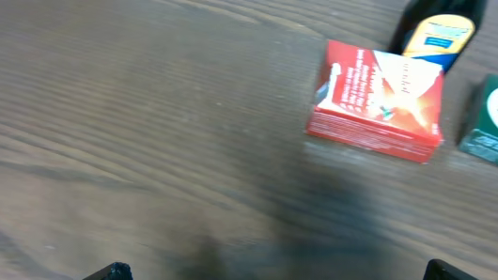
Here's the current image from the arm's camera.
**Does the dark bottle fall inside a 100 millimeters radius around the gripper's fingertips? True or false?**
False

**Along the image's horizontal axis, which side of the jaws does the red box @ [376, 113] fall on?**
Right

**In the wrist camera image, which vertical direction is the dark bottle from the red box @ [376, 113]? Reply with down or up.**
Up

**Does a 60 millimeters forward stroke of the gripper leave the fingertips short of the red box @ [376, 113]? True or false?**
True

